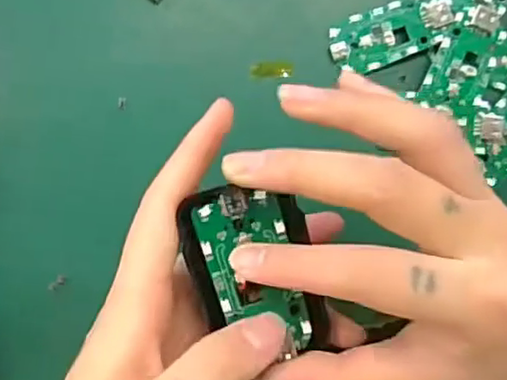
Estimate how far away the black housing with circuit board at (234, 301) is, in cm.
22.2
